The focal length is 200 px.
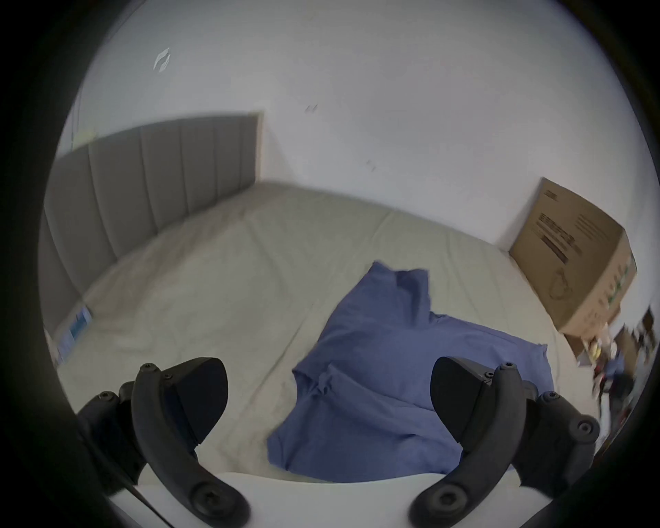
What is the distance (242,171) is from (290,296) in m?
0.741

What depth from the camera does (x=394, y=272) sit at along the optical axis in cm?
45.0

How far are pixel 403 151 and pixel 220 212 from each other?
2.661ft

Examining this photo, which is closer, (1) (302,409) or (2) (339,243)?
(1) (302,409)

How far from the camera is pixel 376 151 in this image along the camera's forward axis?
78.3 centimetres

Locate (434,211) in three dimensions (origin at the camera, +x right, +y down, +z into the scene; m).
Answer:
(0.520, -0.267, 0.866)

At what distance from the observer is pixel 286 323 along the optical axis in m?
0.326

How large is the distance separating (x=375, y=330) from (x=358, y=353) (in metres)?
0.058

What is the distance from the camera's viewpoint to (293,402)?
224 mm

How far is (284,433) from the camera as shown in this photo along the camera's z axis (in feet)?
0.606

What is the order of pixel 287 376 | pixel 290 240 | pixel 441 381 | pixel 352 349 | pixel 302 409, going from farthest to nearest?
pixel 290 240
pixel 352 349
pixel 287 376
pixel 302 409
pixel 441 381

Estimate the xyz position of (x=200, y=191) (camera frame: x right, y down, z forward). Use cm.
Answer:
(-48.9, -27.6, 59.4)

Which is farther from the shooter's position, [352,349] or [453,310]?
[453,310]

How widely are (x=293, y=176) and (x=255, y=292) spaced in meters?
0.781

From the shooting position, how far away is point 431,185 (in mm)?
799

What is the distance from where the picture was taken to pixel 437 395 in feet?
0.238

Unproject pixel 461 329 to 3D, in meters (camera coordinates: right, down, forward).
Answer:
(0.284, 0.141, 0.347)

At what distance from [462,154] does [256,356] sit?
1.052 m

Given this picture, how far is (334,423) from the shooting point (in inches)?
8.08

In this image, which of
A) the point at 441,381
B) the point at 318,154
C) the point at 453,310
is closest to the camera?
the point at 441,381

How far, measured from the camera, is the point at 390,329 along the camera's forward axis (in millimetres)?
330

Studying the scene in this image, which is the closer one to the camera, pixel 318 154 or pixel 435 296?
pixel 435 296

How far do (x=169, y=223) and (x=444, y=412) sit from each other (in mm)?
767
